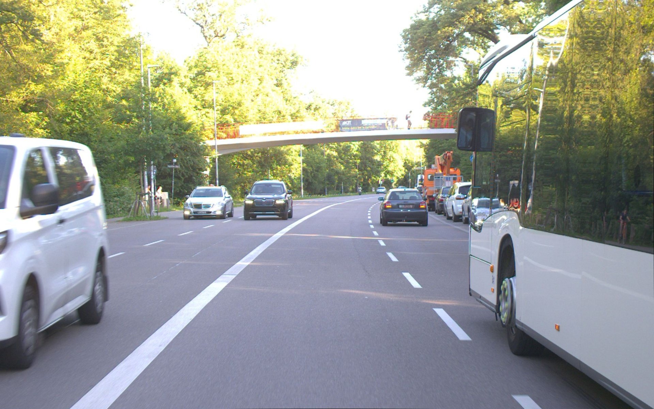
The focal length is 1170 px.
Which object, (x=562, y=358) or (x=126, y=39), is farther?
(x=126, y=39)

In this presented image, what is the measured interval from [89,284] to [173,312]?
101 inches

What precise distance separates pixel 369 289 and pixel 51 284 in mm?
7804

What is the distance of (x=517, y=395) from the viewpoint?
8.63 metres

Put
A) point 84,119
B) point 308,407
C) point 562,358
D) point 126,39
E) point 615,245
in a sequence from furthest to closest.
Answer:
1. point 126,39
2. point 84,119
3. point 562,358
4. point 308,407
5. point 615,245

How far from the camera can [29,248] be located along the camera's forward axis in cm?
991

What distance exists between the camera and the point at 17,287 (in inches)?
378

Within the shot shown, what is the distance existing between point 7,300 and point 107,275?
2.96 metres

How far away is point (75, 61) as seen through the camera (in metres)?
50.2

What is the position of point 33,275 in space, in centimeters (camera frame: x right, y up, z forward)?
(-244, -63, 975)

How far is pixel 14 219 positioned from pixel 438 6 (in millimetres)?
66579

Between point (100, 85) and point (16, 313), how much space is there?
50886 millimetres

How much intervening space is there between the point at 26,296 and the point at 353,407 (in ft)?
10.4

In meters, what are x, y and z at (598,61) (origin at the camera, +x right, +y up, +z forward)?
(1.78, 0.90, 7.57)

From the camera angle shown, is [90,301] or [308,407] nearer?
[308,407]

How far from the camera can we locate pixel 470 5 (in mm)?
71562

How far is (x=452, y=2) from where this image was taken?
74.6 meters

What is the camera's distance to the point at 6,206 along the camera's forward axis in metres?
10.4

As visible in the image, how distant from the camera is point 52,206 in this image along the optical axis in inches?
413

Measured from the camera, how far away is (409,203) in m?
42.1

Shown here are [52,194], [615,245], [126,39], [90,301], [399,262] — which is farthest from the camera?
[126,39]

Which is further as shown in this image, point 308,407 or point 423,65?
point 423,65

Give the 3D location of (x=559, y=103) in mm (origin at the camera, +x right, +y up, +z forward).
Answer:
(1787, 734, 8881)
